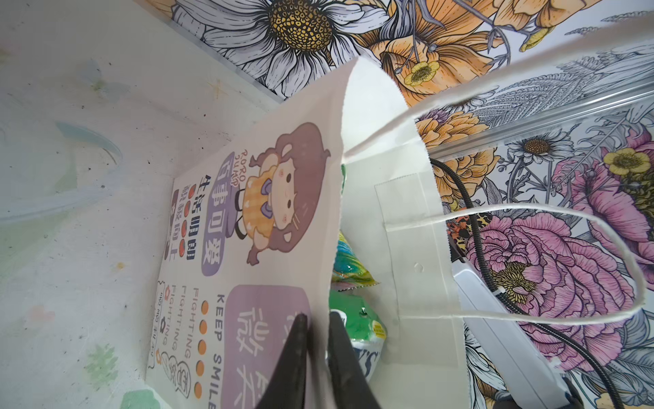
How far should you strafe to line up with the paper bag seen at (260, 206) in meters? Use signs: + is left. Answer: 0.033
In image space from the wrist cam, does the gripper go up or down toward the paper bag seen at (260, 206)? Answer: up
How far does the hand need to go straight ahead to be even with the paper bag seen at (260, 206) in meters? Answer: 0.056
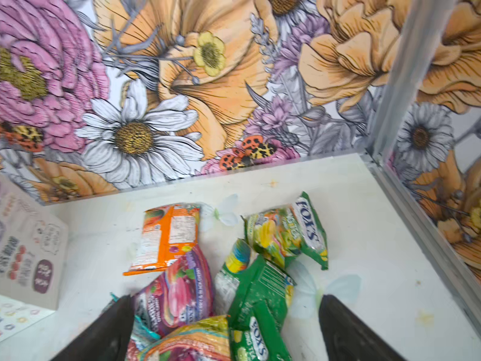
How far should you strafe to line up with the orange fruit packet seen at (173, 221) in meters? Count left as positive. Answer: 0.106
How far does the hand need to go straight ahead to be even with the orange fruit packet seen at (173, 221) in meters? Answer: 0.287
